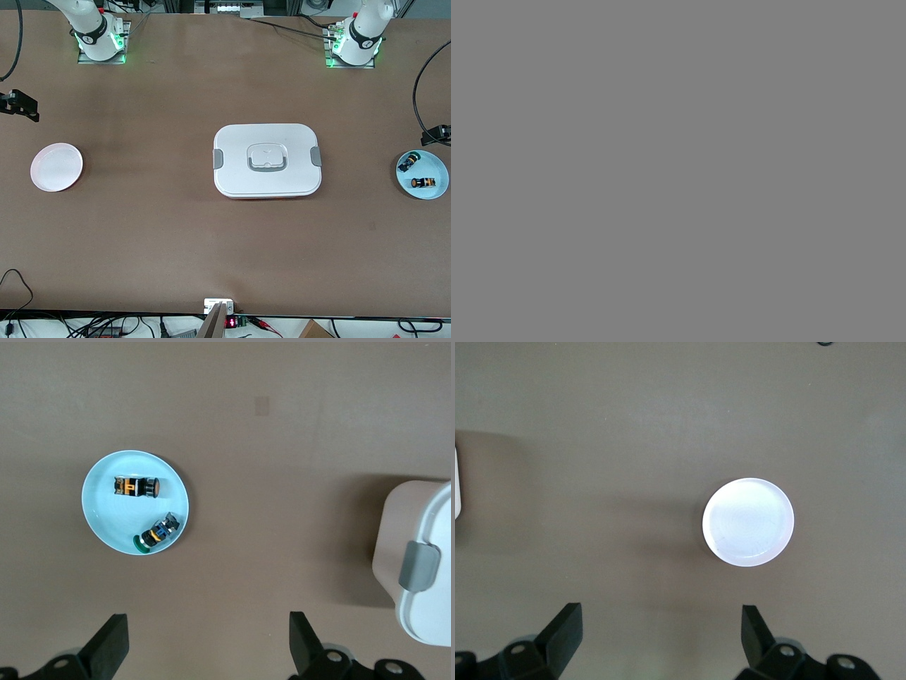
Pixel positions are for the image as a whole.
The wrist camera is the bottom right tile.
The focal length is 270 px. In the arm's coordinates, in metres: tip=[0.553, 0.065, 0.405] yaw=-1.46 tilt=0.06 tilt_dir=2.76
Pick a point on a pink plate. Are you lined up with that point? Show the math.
Pink plate: pixel (748, 522)
Going straight down, the gripper lands at: (680, 507)
Offset right in the image ≈ 0.139 m
Offset up in the image ≈ -0.032 m
Image right, in the arm's axes = (cos(yaw), sin(yaw)) = (cos(-1.46), sin(-1.46)) = (0.111, -0.994)
Image up, in the arm's axes = (-sin(yaw), cos(yaw)) = (0.994, 0.111)
Move = offset right × image right + offset up × image up = 0.139 × (0.111, -0.994) + (-0.032) × (0.994, 0.111) = (-0.016, -0.142) m
Target = tip + move = (0.553, 0.065) + (-0.016, -0.142) = (0.537, -0.077) m
Distance to move = √((-0.016)² + (-0.142)²) = 0.143 m
Lined up (within 0.02 m)? 0.143 ≥ 0.02, so no
